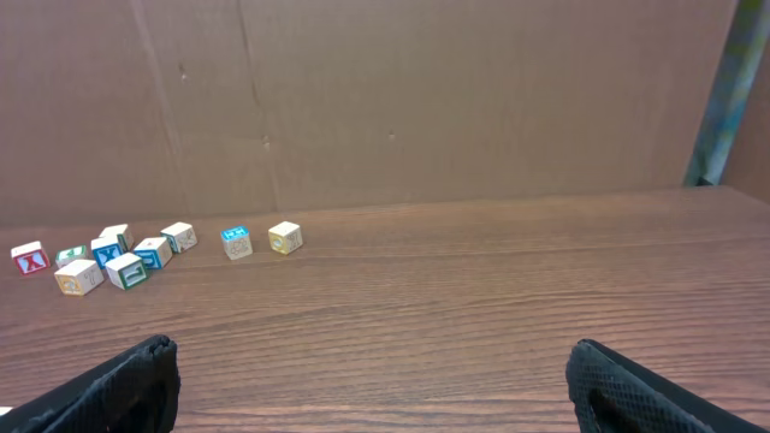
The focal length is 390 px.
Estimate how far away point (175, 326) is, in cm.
39.5
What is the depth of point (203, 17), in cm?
52.6
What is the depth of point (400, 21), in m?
0.53
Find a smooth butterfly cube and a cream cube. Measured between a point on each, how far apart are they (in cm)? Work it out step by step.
Smooth butterfly cube: at (28, 254), depth ≈ 50.3 cm
Cream cube: at (78, 277), depth ≈ 44.9 cm
Difference across the image ≈ 11.0 cm
Depth difference = 50.3 − 44.9 = 5.4 cm
Distance = √(difference across the image² + depth difference²) = √(11.0² + 5.4²) = 12.3 cm
